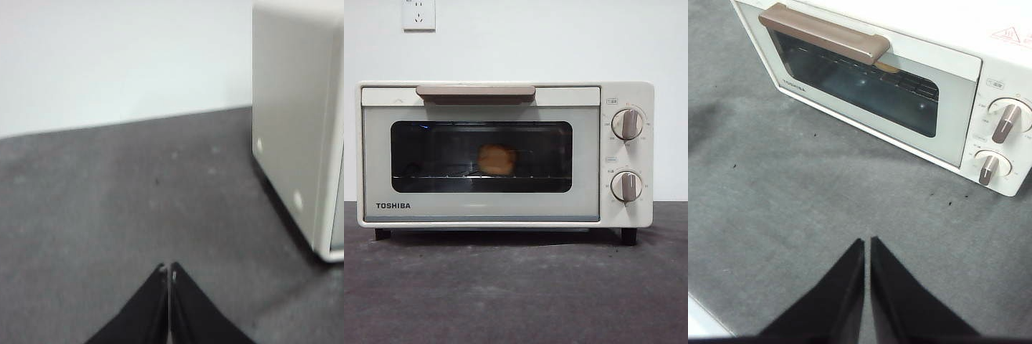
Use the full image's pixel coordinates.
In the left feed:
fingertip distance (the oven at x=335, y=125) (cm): 15.5
